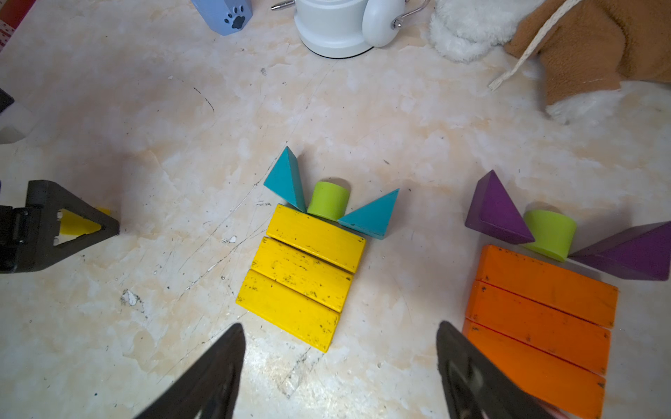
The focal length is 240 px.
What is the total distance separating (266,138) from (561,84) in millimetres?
273

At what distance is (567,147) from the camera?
21.2cm

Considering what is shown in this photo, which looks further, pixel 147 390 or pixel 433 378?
pixel 147 390

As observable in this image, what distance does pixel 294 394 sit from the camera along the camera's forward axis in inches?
7.82

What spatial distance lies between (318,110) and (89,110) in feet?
1.009

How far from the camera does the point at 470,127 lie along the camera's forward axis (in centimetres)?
22.8

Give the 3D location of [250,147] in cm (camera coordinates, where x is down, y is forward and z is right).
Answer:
(-6.0, 25.8, -9.5)

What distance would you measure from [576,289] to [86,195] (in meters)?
0.489

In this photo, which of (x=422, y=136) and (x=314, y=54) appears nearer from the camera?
(x=422, y=136)

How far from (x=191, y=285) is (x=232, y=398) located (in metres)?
0.180

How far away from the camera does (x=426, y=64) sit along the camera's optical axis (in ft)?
0.822

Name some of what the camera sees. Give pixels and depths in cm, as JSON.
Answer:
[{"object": "lime stub", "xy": [328, 201], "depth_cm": 21.6}, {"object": "orange bars", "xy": [541, 312], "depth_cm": 17.5}]

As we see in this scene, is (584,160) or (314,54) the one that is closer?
(584,160)

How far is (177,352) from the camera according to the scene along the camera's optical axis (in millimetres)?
221

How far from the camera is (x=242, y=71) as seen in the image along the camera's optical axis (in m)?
0.284

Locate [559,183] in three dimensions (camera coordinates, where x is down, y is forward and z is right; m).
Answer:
(-0.019, 0.206, 0.195)

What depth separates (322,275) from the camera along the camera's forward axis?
20.3cm

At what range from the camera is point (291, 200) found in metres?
0.208
